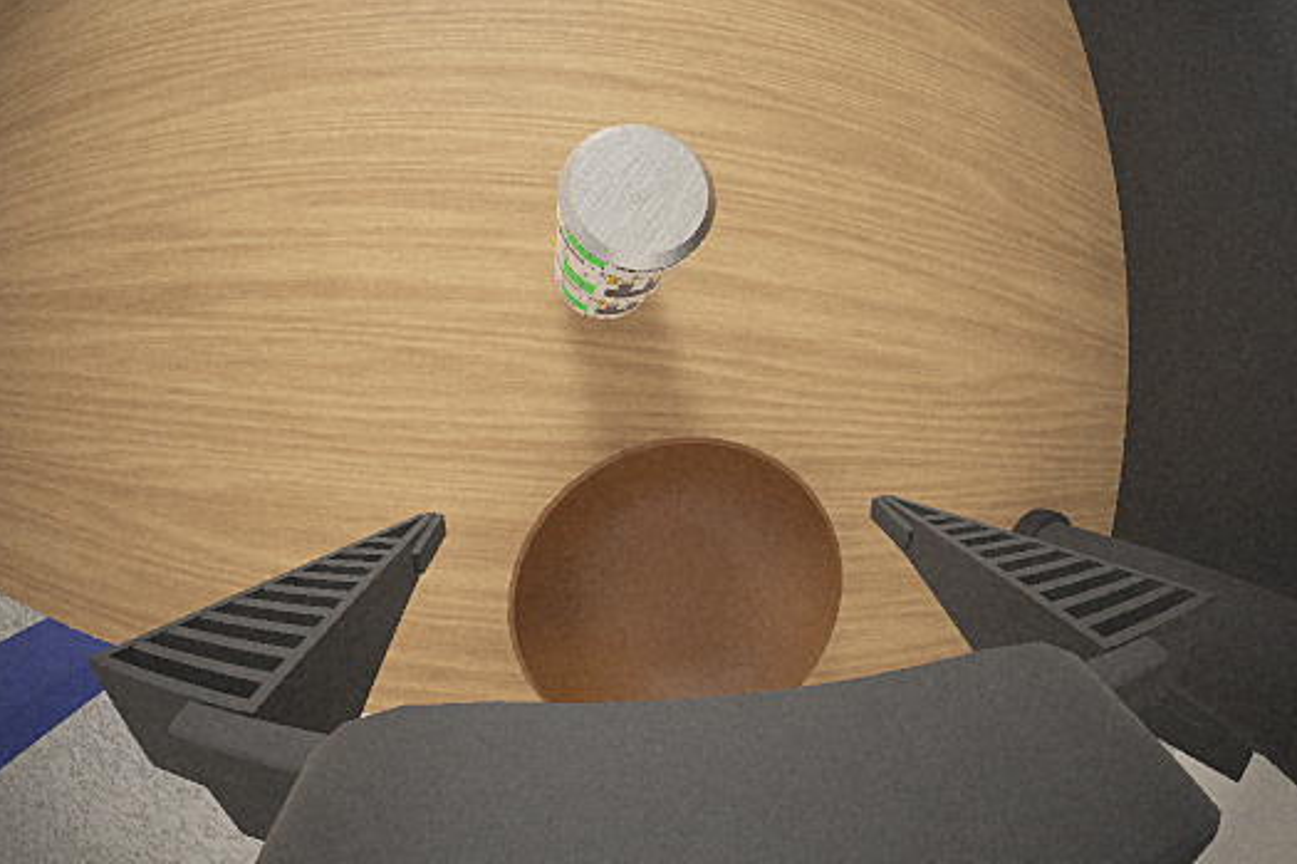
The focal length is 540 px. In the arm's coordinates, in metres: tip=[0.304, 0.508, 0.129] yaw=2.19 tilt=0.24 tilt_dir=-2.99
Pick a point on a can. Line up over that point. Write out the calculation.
Can: at (627, 216)
Going straight down, the gripper lands at: (597, 440)
Error right in the picture ≈ 0.002 m
Error up in the picture ≈ 0.083 m
Picture right, in the arm's axes = (cos(yaw), sin(yaw)) = (cos(2.19), sin(2.19)) = (-0.580, 0.814)
Picture up, in the arm's axes = (-sin(yaw), cos(yaw)) = (-0.814, -0.580)
Move = error right × picture right + error up × picture up = 0.002 × (-0.580, 0.814) + 0.083 × (-0.814, -0.580) = (-0.069, -0.047) m
Target = tip + move = (0.304, 0.508) + (-0.069, -0.047) = (0.235, 0.461) m
Length of the move = √((-0.069)² + (-0.047)²) = 0.083 m
Lined up before the move (within 0.02 m)? 0.083 ≥ 0.02, so no
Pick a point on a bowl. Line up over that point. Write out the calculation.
Bowl: at (676, 578)
Going straight down, the gripper lands at: (597, 440)
Error right in the picture ≈ 0.044 m
Error up in the picture ≈ -0.083 m
Picture right, in the arm's axes = (cos(yaw), sin(yaw)) = (cos(2.19), sin(2.19)) = (-0.580, 0.814)
Picture up, in the arm's axes = (-sin(yaw), cos(yaw)) = (-0.814, -0.580)
Move = error right × picture right + error up × picture up = 0.044 × (-0.580, 0.814) + (-0.083) × (-0.814, -0.580) = (0.042, 0.084) m
Target = tip + move = (0.304, 0.508) + (0.042, 0.084) = (0.346, 0.592) m
Length of the move = √(0.042² + 0.084²) = 0.094 m
Lined up before the move (within 0.02 m)? 0.094 ≥ 0.02, so no
